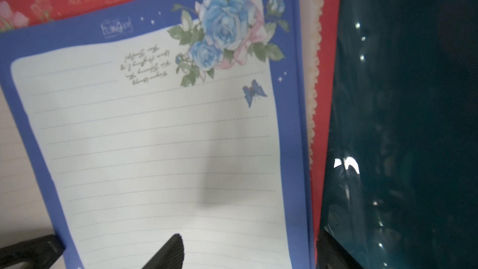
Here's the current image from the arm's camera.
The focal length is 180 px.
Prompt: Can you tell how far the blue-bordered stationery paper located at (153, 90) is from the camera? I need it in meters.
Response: 0.099 m

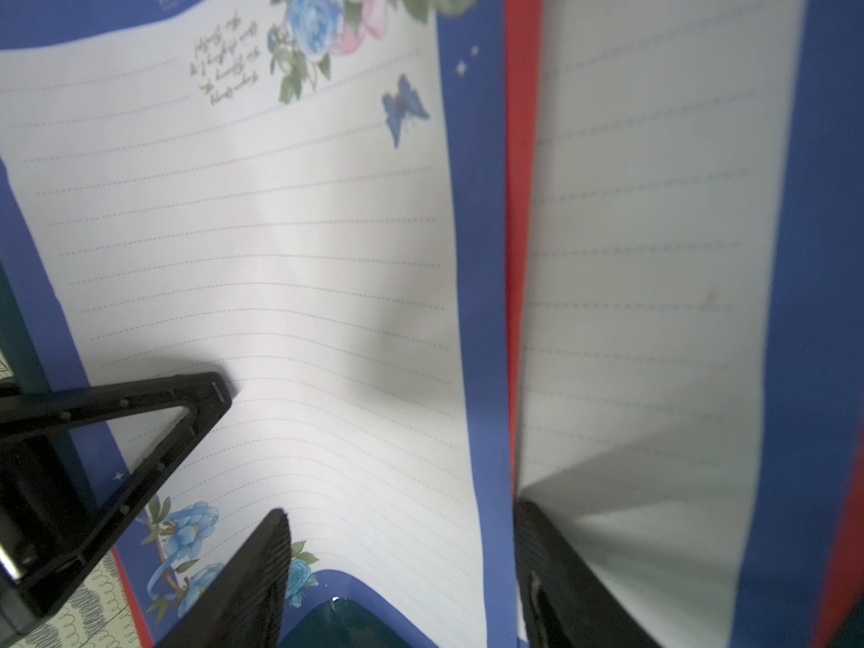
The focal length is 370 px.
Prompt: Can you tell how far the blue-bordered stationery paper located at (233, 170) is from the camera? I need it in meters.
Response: 0.105 m

